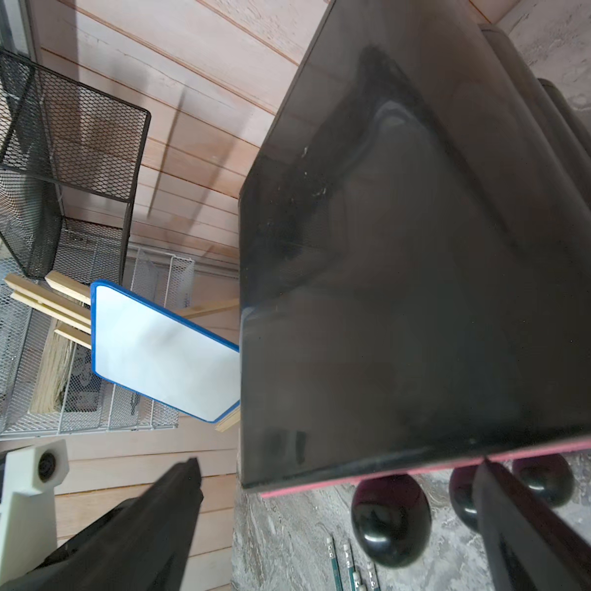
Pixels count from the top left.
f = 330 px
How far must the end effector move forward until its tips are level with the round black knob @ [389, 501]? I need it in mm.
16 mm
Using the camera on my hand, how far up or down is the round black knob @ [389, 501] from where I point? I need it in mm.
33 mm down
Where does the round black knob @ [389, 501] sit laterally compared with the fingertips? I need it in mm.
18 mm to the right
